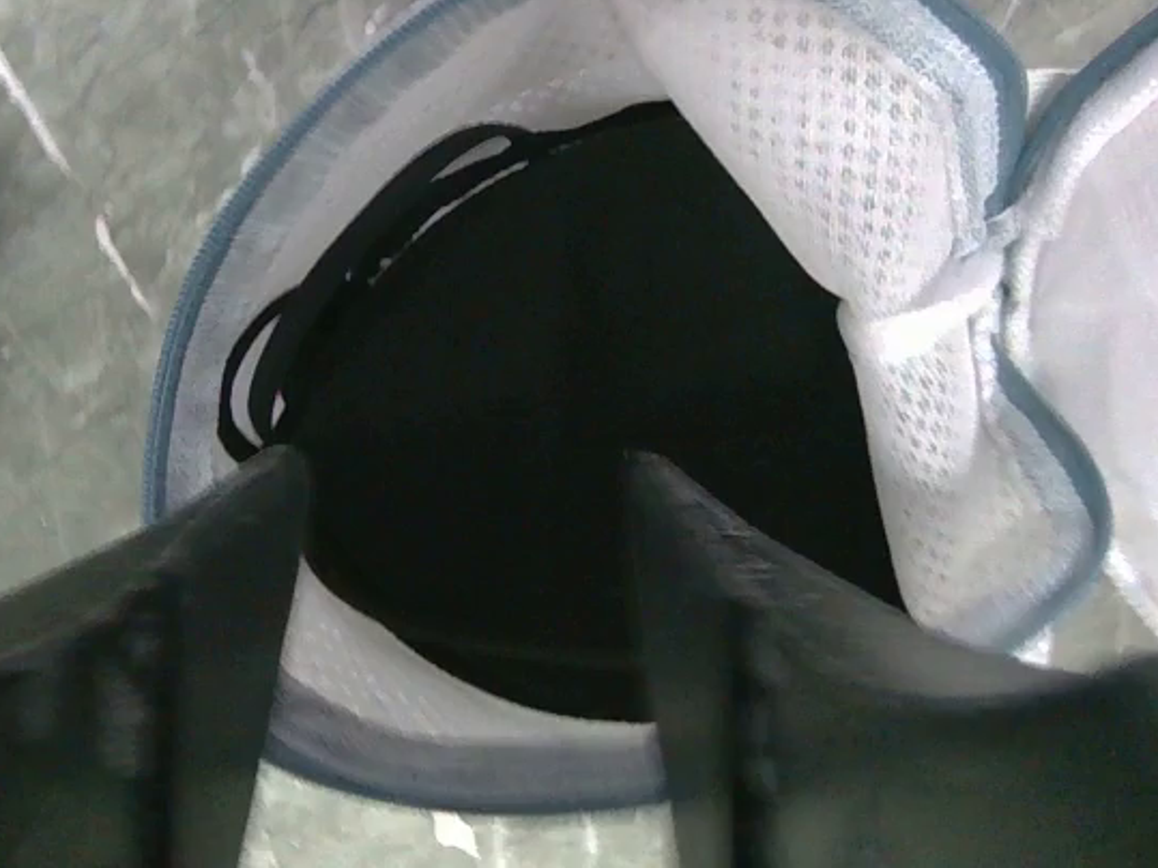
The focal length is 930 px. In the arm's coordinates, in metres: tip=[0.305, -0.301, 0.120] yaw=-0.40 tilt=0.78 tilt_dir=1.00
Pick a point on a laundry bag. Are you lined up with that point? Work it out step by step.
Laundry bag: at (677, 213)
Where the gripper would land if it went straight down: (449, 437)
Gap right in the picture ≈ 0.042 m
Gap up in the picture ≈ 0.041 m
Picture right, in the arm's axes = (cos(yaw), sin(yaw)) = (cos(-0.40), sin(-0.40)) = (0.921, -0.389)
Picture up, in the arm's axes = (-sin(yaw), cos(yaw)) = (0.389, 0.921)
Move = gap right * picture right + gap up * picture up = 0.042 * (0.921, -0.389) + 0.041 * (0.389, 0.921) = (0.055, 0.021) m
Goal = tip + move = (0.305, -0.301) + (0.055, 0.021) = (0.360, -0.280) m
Distance to move = sqrt(0.055^2 + 0.021^2) = 0.059 m
Lined up (within 0.02 m)? 0.059 >= 0.02, so no
